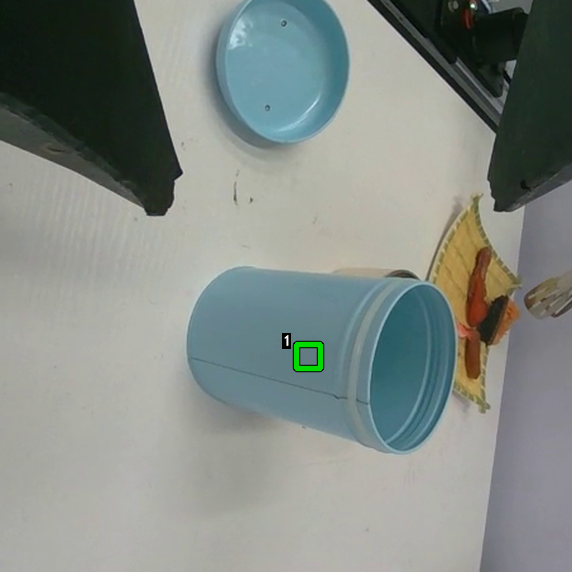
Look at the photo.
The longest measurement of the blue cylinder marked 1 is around 18.5 centimetres.
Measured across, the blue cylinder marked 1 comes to 9.8 centimetres.
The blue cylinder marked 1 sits 31.5 centimetres from the camera.
